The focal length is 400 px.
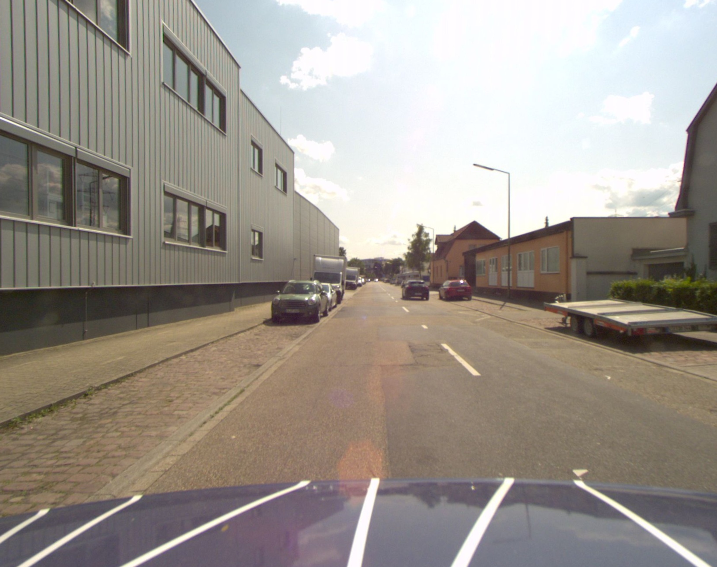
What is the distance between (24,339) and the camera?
8.03m

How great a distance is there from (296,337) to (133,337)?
4.34 metres

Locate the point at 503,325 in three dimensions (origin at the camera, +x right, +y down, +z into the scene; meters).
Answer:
(6.26, 1.81, 16.72)

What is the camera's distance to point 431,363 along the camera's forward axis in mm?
8887

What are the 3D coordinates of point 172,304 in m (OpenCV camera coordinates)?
(-5.95, 0.68, 13.05)

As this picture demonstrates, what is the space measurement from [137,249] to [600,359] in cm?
1239

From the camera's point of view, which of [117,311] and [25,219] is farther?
[117,311]

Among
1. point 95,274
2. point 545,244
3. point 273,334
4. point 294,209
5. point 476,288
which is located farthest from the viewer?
point 476,288

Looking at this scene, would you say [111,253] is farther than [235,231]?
No

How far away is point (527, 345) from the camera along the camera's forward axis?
38.8 ft

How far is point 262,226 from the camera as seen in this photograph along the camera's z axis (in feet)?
76.0

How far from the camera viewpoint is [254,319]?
15.7m

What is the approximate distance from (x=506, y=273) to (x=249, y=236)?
17.4 m

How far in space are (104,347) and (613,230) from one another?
19771 millimetres

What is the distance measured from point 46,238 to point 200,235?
6509 millimetres

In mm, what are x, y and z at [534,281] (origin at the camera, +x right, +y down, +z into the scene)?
(10199, -99, 22385)

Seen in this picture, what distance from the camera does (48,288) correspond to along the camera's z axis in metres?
8.35

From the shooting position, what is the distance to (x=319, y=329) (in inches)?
541

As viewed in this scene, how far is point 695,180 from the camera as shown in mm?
14236

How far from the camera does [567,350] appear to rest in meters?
10.8

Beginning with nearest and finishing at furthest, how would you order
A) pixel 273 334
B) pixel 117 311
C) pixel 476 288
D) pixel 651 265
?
pixel 117 311 < pixel 273 334 < pixel 651 265 < pixel 476 288

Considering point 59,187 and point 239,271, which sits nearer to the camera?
point 59,187

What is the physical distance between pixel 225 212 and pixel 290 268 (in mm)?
12618
